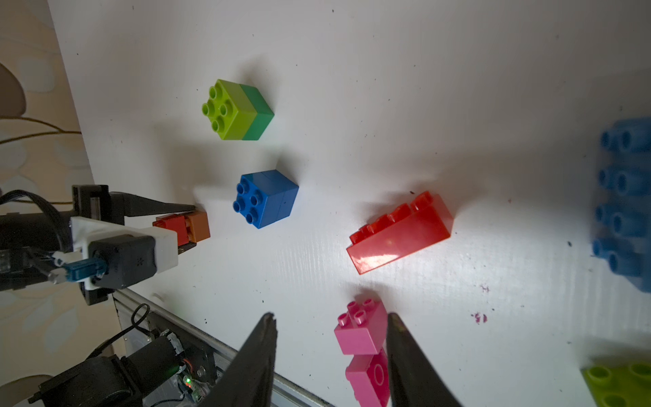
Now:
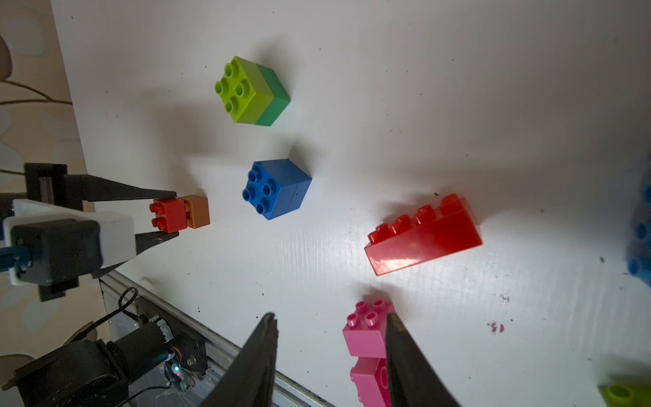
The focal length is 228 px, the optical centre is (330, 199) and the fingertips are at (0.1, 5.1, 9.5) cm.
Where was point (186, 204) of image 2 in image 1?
[186, 220]
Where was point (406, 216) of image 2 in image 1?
[385, 215]
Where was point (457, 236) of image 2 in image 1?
[429, 230]
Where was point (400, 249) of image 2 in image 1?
[378, 246]
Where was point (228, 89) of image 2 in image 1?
[213, 109]
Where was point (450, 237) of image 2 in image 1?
[422, 231]
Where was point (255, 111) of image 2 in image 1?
[241, 127]
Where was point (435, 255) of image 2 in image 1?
[410, 250]
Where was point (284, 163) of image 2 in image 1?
[272, 174]
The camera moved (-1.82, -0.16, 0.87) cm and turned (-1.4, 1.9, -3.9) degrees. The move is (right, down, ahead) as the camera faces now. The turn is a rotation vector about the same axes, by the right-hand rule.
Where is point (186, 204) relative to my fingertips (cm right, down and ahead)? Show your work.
Match in image 1: (186, 220)
Lens distortion: small, but non-square pixels can throw off triangulation
Depth by eye ≈ 25.6 cm
Right of the camera = (x - centre x) * depth / focal length = (186 - 330) * 25.6 / 228 = -16.2 cm
Down from the camera = (y - centre y) * depth / focal length = (204 - 199) * 25.6 / 228 = 0.6 cm
Offset = (right, down, depth) - fingertips = (-16.2, 0.6, 25.6) - (0.1, 5.1, 9.5) = (-16.3, -4.5, 16.1) cm
Is that point where the fingertips would close? no
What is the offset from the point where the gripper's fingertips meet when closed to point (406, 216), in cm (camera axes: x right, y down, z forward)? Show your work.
Match in image 1: (385, 215)
Lens distortion: small
Without the rotation = (385, 215) rotated by (1.4, -1.9, 3.9) degrees = (376, 213)
Parallax in x = 376 - 406 = -30 px
Pixels from centre = 376 - 330 = 46 px
Depth = (focal length * move right - pixels from centre * move ahead) / parallax = (228 * (-1.82) - 46 * 0.87) / (-30) = (-414.96 - 40.02) / (-30) = -454.98 / (-30) = 15.2 cm
Right of the camera = (x - centre x) * depth / focal length = (406 - 330) * 15.2 / 228 = 5.1 cm
Down from the camera = (y - centre y) * depth / focal length = (216 - 199) * 15.2 / 228 = 1.1 cm
Offset = (right, down, depth) - fingertips = (5.1, 1.1, 15.2) - (0.1, 5.1, 9.5) = (5.0, -4.0, 5.7) cm
Is that point where the fingertips would close? no
